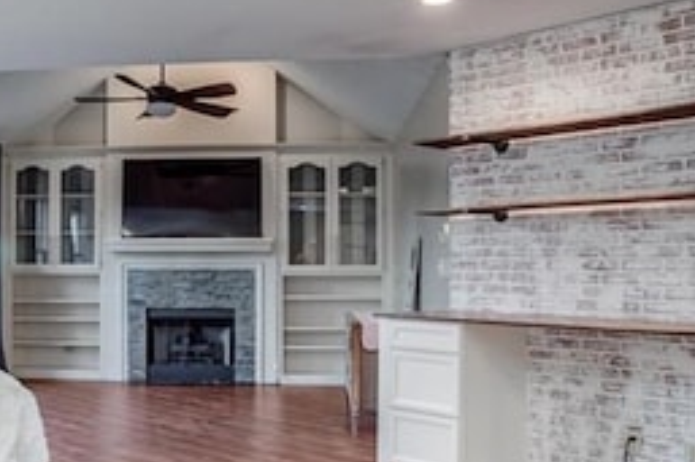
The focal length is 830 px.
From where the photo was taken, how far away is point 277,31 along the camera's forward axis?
4.33 meters

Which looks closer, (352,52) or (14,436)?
(14,436)

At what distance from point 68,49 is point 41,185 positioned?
4271 mm

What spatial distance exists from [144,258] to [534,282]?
488cm

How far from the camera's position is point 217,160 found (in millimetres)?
8519

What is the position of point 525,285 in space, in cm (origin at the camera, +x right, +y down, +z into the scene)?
(89, 30, 457)

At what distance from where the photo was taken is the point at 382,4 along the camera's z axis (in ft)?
13.1

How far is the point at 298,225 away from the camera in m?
8.65

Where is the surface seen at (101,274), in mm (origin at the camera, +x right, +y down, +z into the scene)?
(-2575, 442, 8397)

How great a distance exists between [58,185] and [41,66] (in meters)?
3.76

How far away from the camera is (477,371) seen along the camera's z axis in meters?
4.16

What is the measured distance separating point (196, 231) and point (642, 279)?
5011 mm

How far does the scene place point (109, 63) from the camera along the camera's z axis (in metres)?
4.94

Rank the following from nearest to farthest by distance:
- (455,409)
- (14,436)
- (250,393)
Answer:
(14,436)
(455,409)
(250,393)

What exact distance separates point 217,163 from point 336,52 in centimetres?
390

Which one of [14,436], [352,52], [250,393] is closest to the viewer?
[14,436]

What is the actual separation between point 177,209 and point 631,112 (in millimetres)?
5080

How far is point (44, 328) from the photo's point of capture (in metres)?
8.39

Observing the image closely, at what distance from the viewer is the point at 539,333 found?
4.52 metres

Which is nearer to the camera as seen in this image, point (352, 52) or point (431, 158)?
point (352, 52)

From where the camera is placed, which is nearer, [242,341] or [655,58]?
[655,58]

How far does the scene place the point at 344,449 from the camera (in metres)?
5.14

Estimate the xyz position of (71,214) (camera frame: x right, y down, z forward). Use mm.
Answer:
(-2904, -183, 8449)
